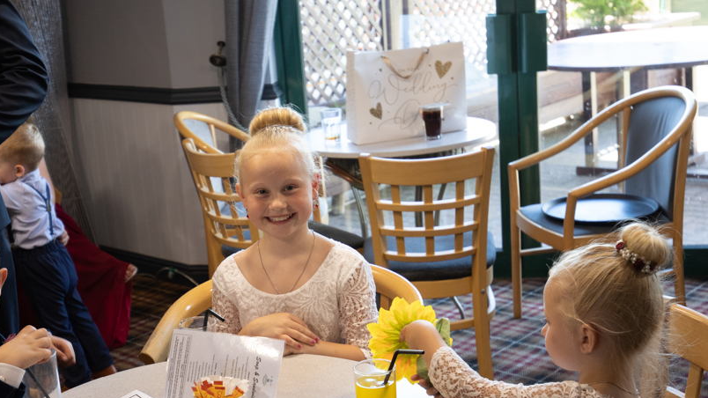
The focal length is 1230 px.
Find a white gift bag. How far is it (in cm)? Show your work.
Position in the image: (403, 91)
Endpoints: (347, 107), (464, 74)
Size in pixels = sqrt((464 - 347)**2 + (107 - 74)**2) = 122 px
Actual size ~ 38.1 cm
Depth = focal length * actual size / size in pixels = 1230 * 38.1 / 122 = 384.1 cm
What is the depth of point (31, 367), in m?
1.960
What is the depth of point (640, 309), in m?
1.817
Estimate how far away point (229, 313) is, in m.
2.464
